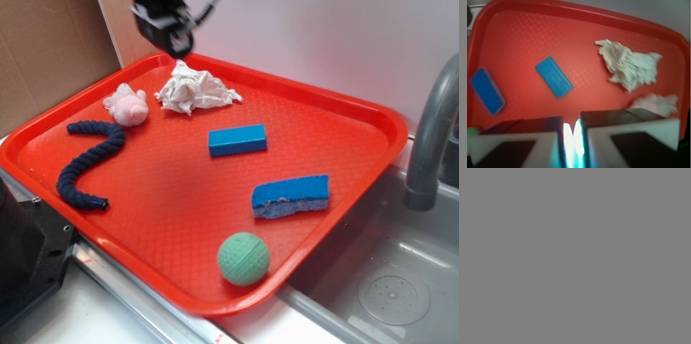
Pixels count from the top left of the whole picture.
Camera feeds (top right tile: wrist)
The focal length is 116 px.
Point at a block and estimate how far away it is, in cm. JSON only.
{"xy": [553, 77], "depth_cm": 17.6}
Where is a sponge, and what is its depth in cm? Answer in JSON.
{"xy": [487, 91], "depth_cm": 16.6}
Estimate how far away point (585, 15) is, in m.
0.181
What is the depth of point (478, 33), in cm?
17.2
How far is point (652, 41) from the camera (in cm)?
19.7
